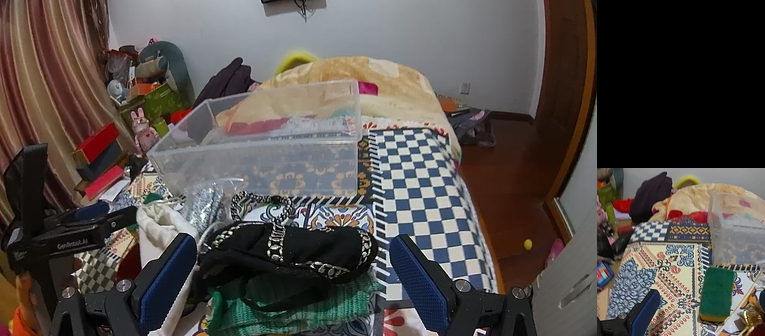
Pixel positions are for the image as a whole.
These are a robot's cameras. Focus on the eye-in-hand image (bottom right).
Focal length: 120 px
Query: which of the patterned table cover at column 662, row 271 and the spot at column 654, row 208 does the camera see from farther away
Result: The spot at column 654, row 208.
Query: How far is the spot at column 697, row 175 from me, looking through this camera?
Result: 50.1in.
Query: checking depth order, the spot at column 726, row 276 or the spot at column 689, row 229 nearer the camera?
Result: The spot at column 726, row 276.
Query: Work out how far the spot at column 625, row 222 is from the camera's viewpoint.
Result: 32.7in.
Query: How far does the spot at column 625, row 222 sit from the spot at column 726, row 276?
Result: 34.9in.
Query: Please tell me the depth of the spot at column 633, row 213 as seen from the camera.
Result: 28.2in.
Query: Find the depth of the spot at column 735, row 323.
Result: 4.6in.
